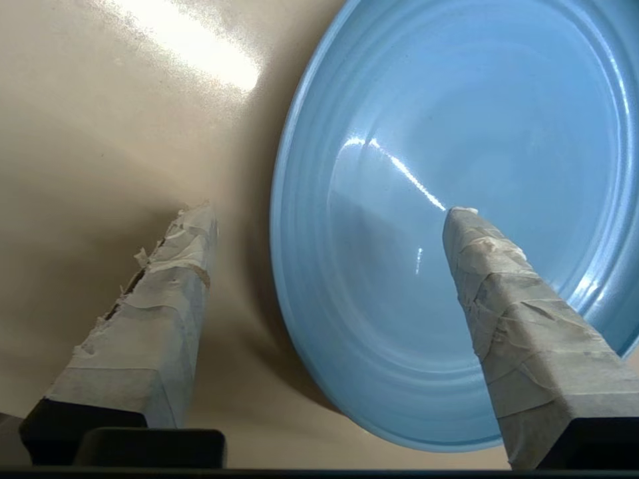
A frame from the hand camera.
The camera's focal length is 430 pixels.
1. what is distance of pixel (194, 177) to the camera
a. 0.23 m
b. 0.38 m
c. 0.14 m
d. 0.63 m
c.
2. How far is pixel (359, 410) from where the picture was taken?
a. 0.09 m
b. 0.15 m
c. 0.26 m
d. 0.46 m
b.
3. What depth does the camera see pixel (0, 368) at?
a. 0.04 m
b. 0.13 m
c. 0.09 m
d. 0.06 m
b.
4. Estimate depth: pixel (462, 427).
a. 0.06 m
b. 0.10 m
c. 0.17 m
c.
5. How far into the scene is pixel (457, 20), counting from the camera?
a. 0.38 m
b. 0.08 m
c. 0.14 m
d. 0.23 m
c.
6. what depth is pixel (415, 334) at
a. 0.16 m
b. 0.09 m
a.
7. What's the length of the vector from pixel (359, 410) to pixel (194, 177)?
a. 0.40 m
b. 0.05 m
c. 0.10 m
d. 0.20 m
c.
